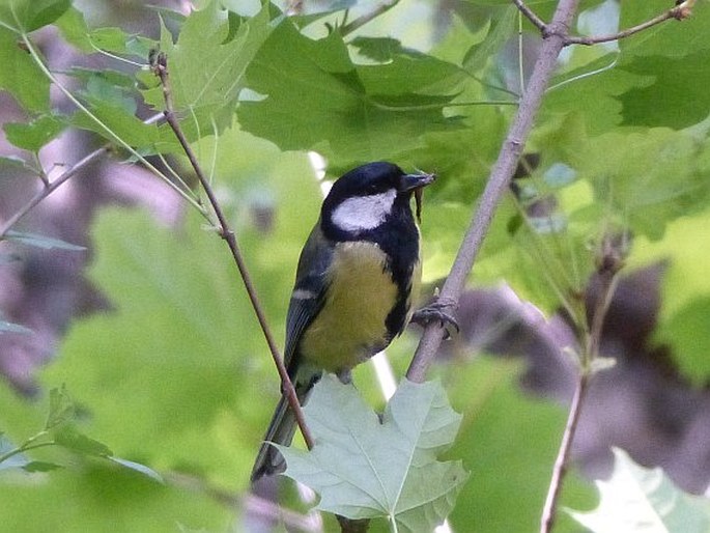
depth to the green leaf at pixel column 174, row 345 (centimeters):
69.2
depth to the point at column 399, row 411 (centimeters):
47.4
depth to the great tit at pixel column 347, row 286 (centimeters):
69.3
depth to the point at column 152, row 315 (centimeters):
69.6
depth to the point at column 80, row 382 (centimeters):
69.0
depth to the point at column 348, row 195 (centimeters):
67.9
